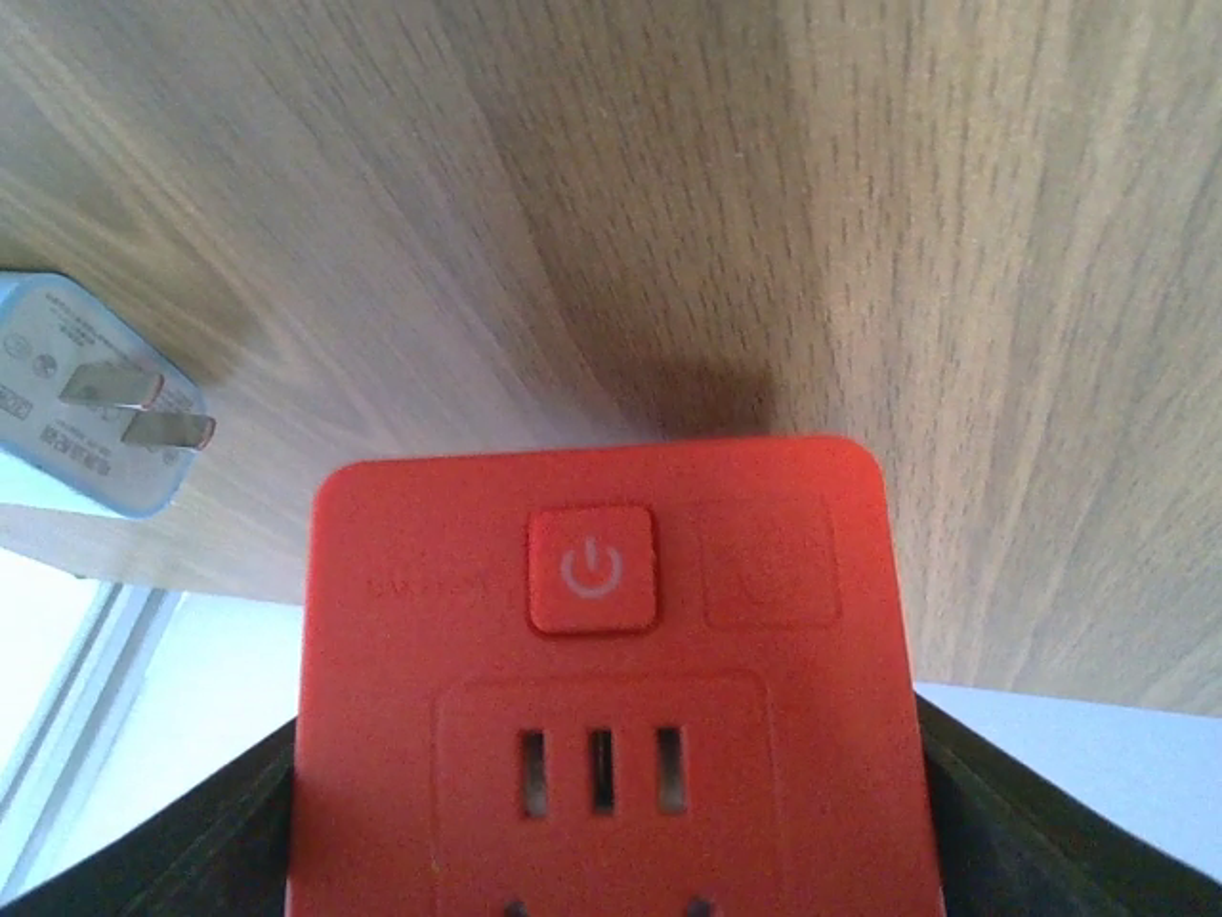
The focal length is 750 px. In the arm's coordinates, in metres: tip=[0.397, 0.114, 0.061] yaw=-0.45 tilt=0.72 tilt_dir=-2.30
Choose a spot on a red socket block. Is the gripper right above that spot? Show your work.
Red socket block: pixel (598, 763)
Where the gripper would land: (679, 425)
Gap right in the picture ≈ 0.001 m
Gap up in the picture ≈ 0.021 m (measured parallel to the ground, though from here the point appears below the landing spot)
Picture right, in the arm's axes = (cos(yaw), sin(yaw)) = (cos(-0.45), sin(-0.45)) = (0.900, -0.435)
Picture up, in the arm's axes = (-sin(yaw), cos(yaw)) = (0.435, 0.900)
Move = gap right × picture right + gap up × picture up = 0.001 × (0.900, -0.435) + 0.021 × (0.435, 0.900) = (0.010, 0.018) m
New position = tip + move = (0.397, 0.114) + (0.010, 0.018) = (0.407, 0.132) m
Distance to move = √(0.010² + 0.018²) = 0.021 m
Lined up (within 0.02 m)? 0.021 ≥ 0.02, so no
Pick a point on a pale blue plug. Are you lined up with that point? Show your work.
Pale blue plug: pixel (77, 392)
Where the gripper would land: (679, 425)
Gap right in the picture ≈ -0.090 m
Gap up in the picture ≈ 0.004 m
Picture right, in the arm's axes = (cos(yaw), sin(yaw)) = (cos(-0.45), sin(-0.45)) = (0.900, -0.435)
Picture up, in the arm's axes = (-sin(yaw), cos(yaw)) = (0.435, 0.900)
Move = gap right × picture right + gap up × picture up = -0.090 × (0.900, -0.435) + 0.004 × (0.435, 0.900) = (-0.079, 0.043) m
New position = tip + move = (0.397, 0.114) + (-0.079, 0.043) = (0.318, 0.157) m
Distance to move = √((-0.079)² + 0.043²) = 0.090 m
Lined up (within 0.02 m)? 0.090 ≥ 0.02, so no
